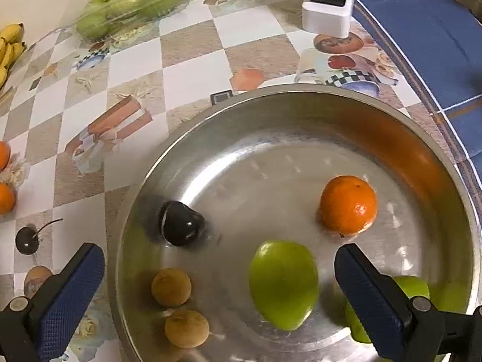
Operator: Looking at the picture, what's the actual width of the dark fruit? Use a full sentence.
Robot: A gripper closing on the dark fruit needs an opening of about 3.0 cm.
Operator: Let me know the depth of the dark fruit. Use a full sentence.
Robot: The dark fruit appears at a camera distance of 17.4 cm.
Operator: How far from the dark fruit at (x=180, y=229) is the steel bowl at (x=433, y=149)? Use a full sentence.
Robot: The segment joining the steel bowl and the dark fruit has a length of 17.7 cm.
